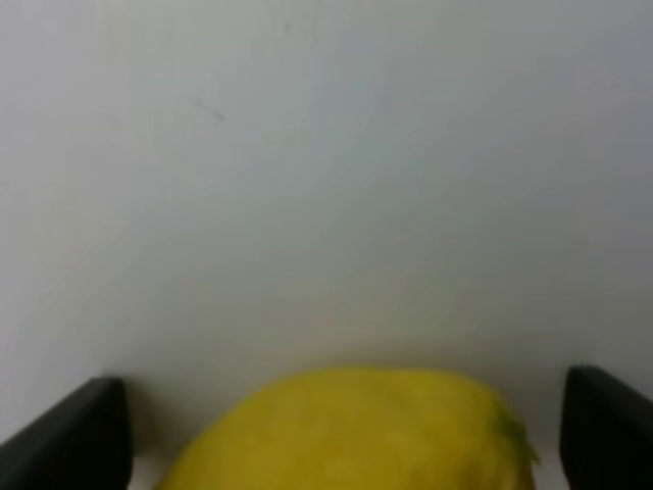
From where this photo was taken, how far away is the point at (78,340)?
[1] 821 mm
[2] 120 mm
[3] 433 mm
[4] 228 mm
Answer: [2] 120 mm
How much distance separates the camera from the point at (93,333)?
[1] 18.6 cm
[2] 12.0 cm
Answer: [2] 12.0 cm
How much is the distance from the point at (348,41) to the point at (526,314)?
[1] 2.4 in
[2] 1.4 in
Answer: [1] 2.4 in
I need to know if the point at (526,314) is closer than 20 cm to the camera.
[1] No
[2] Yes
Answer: [2] Yes
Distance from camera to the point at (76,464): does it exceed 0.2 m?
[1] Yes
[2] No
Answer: [2] No
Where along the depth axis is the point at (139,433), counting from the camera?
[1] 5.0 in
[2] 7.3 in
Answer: [1] 5.0 in
